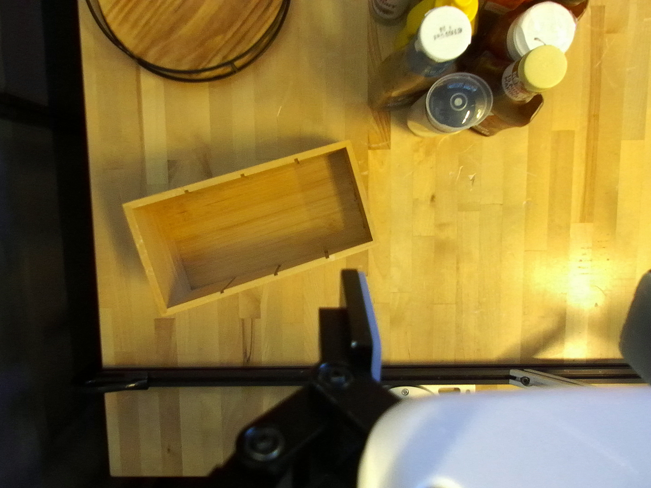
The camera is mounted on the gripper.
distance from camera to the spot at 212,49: 0.560 meters
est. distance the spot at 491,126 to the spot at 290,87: 0.240 meters
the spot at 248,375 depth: 0.615 meters
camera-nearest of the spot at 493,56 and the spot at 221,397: The spot at 493,56
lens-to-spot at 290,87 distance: 0.590 meters
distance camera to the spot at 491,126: 0.537 meters
